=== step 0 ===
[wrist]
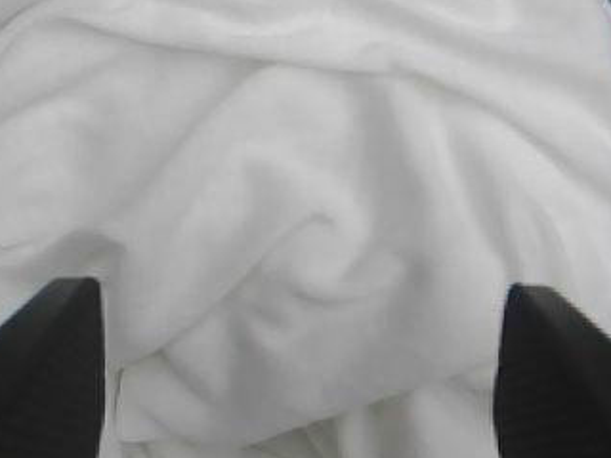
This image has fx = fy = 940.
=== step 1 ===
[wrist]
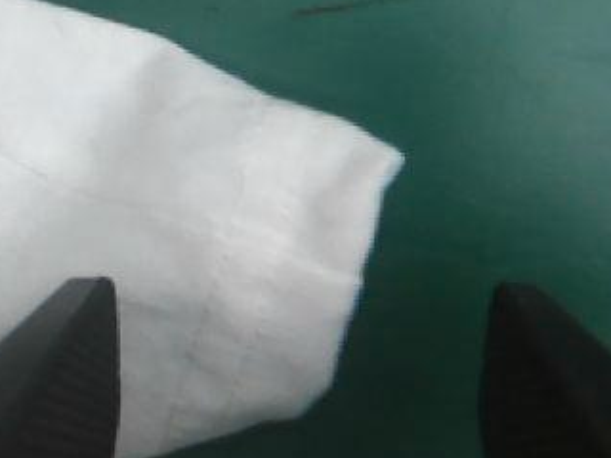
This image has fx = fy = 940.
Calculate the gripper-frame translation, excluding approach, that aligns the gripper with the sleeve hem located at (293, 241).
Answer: 0.1 centimeters left, 0.7 centimeters up
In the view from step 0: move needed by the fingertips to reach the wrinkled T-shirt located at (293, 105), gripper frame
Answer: 0.1 centimeters left, 0.2 centimeters up, 8.3 centimeters forward
